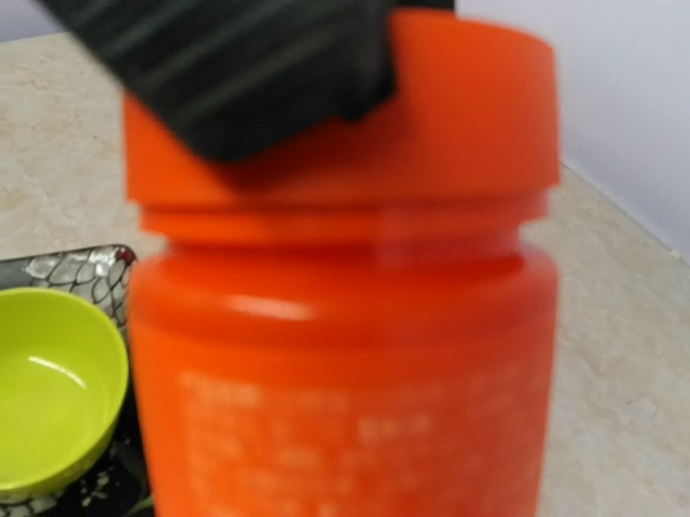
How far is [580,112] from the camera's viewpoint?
59.8cm

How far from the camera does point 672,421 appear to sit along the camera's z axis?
0.36m

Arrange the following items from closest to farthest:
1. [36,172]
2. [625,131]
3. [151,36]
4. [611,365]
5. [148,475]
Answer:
[151,36], [148,475], [611,365], [36,172], [625,131]

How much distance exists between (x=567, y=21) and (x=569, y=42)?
0.03m

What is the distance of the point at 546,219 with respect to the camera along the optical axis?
0.51 meters

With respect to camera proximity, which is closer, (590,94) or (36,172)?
(36,172)

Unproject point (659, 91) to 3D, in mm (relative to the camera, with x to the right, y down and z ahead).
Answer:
(333, -175, 511)

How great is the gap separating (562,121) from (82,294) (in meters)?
0.55

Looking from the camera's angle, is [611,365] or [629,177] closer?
[611,365]

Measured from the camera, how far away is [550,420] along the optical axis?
13.58 inches

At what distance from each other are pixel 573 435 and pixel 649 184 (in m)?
0.35

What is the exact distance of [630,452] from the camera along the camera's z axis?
1.099ft

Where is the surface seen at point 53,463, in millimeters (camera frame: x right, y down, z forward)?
(-143, 103, 247)

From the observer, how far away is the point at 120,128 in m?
0.49

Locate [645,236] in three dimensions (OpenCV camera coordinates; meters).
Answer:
(0.317, -0.023, 0.526)

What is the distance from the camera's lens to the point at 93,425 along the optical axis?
0.867ft

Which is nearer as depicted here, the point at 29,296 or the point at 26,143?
the point at 29,296

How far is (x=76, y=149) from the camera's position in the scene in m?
0.46

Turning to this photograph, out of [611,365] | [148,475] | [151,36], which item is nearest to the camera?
[151,36]

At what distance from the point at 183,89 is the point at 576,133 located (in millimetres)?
661

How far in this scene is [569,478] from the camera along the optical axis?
314mm

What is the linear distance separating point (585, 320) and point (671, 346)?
83mm

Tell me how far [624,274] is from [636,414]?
6.20 inches
